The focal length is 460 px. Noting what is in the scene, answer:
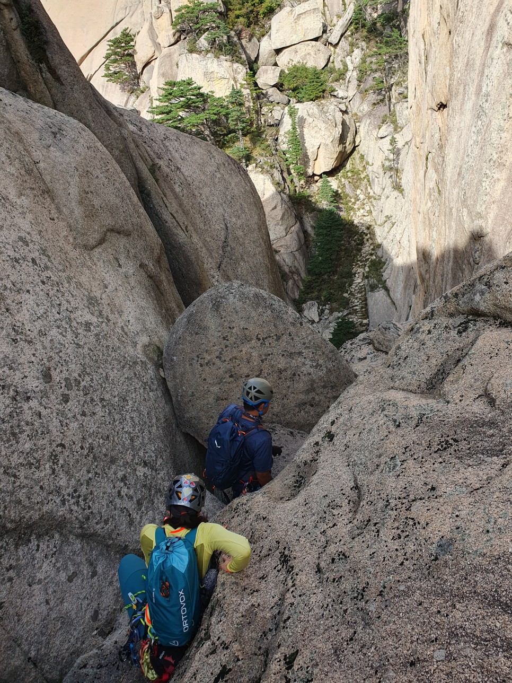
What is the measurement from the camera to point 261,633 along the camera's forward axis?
376 centimetres

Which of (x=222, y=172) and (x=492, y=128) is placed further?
(x=222, y=172)

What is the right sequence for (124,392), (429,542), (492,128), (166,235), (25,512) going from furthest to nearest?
(166,235)
(492,128)
(124,392)
(25,512)
(429,542)

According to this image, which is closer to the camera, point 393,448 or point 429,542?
point 429,542

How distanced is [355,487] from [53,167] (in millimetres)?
7591

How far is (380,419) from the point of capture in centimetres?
496

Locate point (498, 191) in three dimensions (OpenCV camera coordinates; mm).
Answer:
(5159, -3185, 9734)

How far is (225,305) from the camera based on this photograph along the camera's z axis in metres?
8.35

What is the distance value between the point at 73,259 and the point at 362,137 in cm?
4409

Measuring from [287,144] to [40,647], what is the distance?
156 ft

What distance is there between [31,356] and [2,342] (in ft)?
1.29

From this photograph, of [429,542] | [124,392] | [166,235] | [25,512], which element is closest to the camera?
[429,542]

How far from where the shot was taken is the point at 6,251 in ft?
21.8

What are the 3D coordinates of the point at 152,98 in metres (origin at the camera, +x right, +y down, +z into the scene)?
(-10.28, -24.23, 45.62)

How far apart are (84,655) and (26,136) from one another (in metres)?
8.06

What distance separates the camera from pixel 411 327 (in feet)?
20.3

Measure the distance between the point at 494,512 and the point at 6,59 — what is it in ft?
41.3

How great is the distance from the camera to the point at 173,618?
392 cm

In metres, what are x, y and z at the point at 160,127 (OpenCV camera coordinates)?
(-3.25, -7.31, 15.61)

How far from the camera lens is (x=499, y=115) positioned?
9609mm

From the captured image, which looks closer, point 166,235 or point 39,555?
point 39,555

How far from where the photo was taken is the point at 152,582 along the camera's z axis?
151 inches

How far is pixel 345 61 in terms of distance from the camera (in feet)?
157
